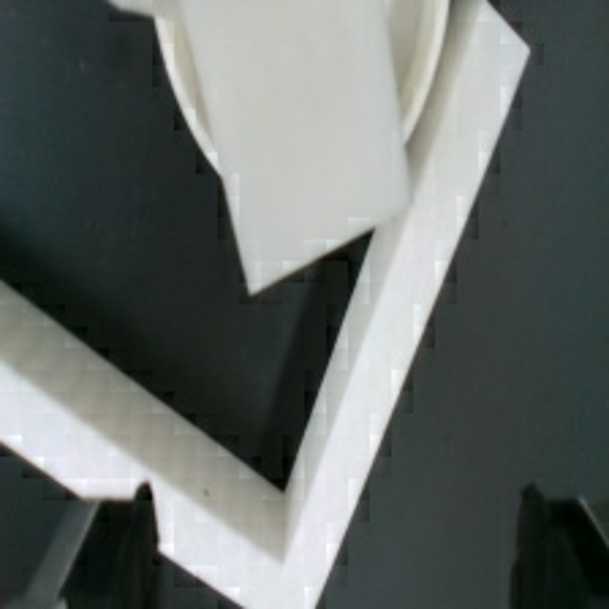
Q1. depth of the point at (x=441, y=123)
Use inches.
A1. About 6.1 inches

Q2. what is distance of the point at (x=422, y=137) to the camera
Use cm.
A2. About 16.5 centimetres

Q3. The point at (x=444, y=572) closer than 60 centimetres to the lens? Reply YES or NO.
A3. YES

